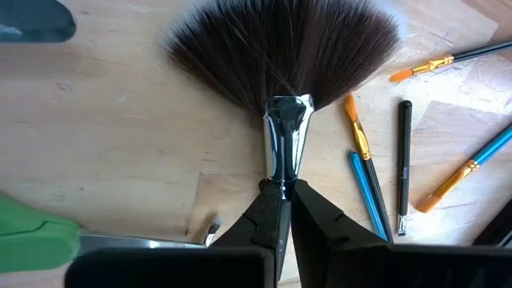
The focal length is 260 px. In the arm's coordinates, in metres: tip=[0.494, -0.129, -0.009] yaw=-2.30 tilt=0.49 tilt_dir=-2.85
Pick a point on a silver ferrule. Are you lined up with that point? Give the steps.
Silver ferrule: at (286, 140)
Where the gripper would land: (273, 179)
Gap right in the image ≈ 0.001 m
Gap up in the image ≈ 0.025 m
Image right, in the arm's axes = (cos(yaw), sin(yaw)) = (cos(-2.30), sin(-2.30)) = (-0.666, -0.746)
Image up, in the arm's axes = (-sin(yaw), cos(yaw)) = (0.746, -0.666)
Move = gap right · image right + gap up · image up = 0.001 · (-0.666, -0.746) + 0.025 · (0.746, -0.666) = (0.018, -0.017) m
Target = tip + move = (0.494, -0.129) + (0.018, -0.017) = (0.512, -0.146) m
Length of the move = √(0.018² + (-0.017)²) = 0.025 m
Lined up (within 0.02 m)? 0.025 ≥ 0.02, so no
